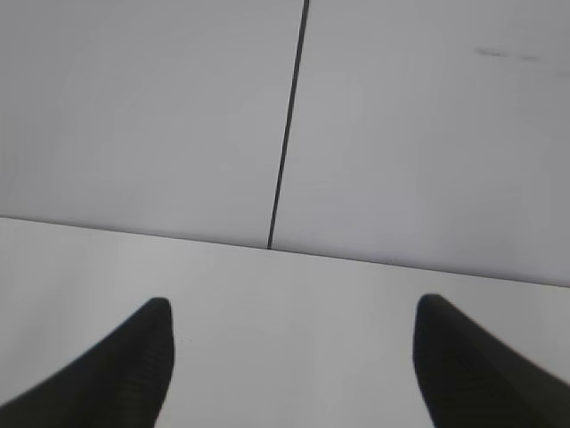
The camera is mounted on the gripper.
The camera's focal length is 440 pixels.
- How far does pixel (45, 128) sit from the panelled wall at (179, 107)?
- 0.138 metres
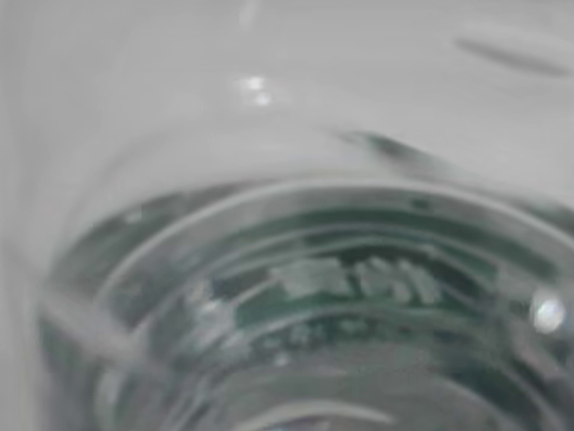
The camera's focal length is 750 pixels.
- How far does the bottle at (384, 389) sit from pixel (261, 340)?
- 0.036 metres
